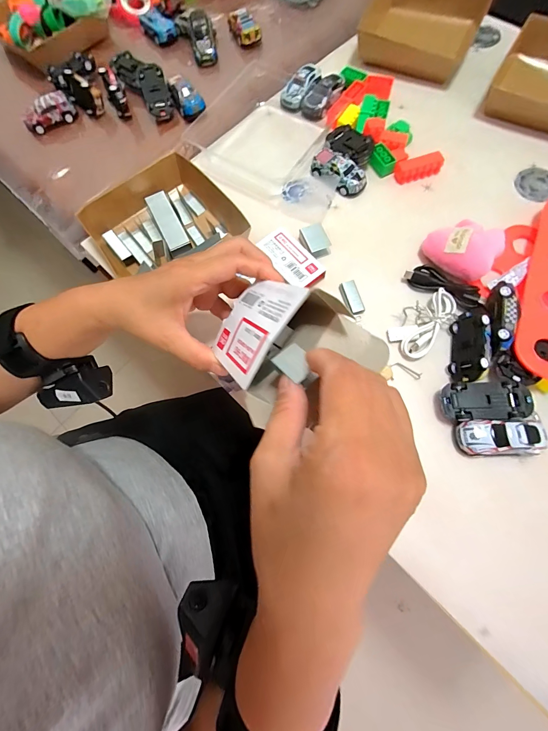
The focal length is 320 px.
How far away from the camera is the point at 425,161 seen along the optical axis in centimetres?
33.7

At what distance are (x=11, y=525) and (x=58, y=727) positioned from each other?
103 mm

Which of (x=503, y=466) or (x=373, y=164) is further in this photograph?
(x=373, y=164)

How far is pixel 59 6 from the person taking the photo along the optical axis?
405mm

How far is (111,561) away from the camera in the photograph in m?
0.222

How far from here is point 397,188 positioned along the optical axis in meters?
0.350

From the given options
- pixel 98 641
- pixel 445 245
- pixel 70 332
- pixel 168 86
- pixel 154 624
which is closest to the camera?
pixel 98 641

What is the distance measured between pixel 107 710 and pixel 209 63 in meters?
0.628

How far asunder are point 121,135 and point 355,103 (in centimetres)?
31.2

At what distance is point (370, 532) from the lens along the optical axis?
117mm

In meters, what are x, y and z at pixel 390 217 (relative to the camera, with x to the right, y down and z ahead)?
(0.127, -0.161, 0.345)

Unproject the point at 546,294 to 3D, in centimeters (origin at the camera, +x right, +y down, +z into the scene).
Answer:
(24.0, -6.2, 28.1)

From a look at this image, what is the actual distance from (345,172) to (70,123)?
36.0 centimetres

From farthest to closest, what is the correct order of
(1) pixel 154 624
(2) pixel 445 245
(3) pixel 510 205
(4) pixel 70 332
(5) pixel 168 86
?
(5) pixel 168 86, (3) pixel 510 205, (2) pixel 445 245, (4) pixel 70 332, (1) pixel 154 624

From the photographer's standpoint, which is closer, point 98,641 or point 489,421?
point 98,641

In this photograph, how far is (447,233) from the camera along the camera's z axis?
29.7cm

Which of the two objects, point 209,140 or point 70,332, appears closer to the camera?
point 70,332

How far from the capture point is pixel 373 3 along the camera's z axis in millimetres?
429

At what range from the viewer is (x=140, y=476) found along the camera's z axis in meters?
0.340

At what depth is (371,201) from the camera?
1.154 ft

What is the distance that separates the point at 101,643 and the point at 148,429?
0.276 m

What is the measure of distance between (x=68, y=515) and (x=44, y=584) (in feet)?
0.142

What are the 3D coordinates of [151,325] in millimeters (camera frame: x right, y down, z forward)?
(-89, -29, 228)
